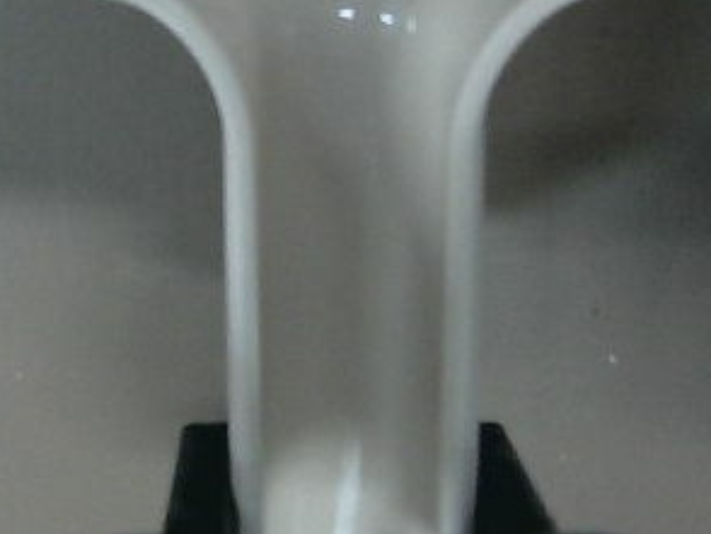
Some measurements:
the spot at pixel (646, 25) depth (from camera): 19.1 cm.
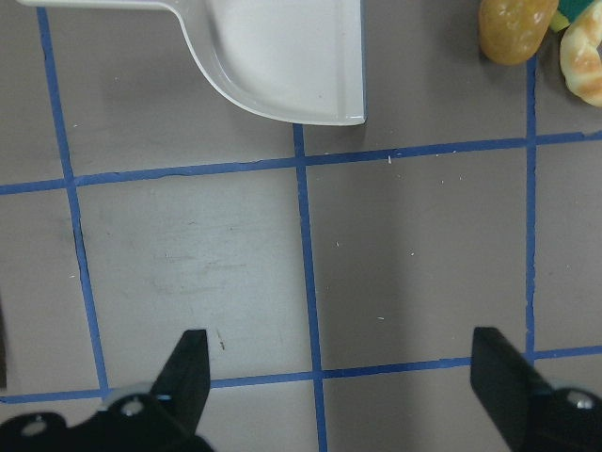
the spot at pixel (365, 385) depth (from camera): 49.9 cm.
